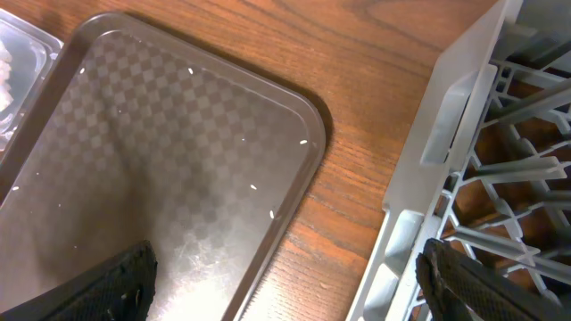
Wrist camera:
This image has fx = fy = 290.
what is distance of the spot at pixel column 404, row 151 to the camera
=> 25.6 cm
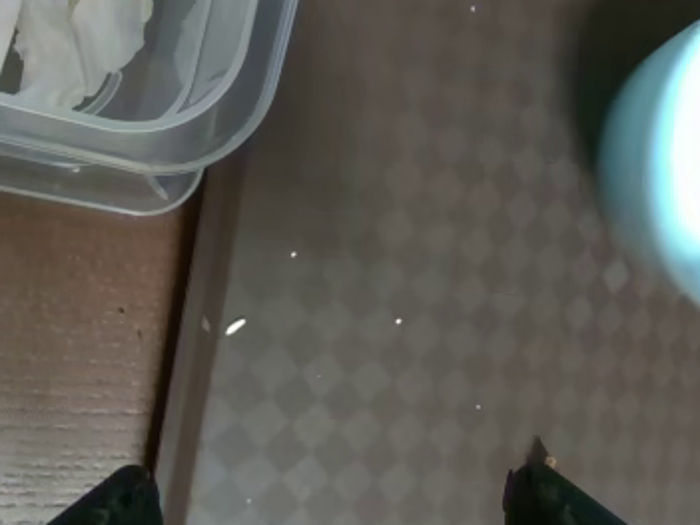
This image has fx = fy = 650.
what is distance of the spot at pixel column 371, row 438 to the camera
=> 22.4 cm
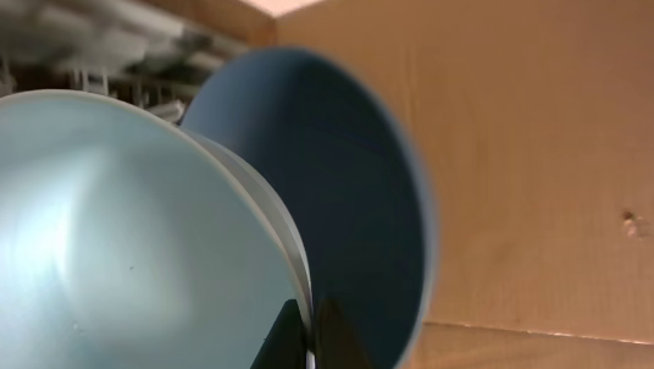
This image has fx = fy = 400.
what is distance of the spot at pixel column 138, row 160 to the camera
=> 11.6 cm
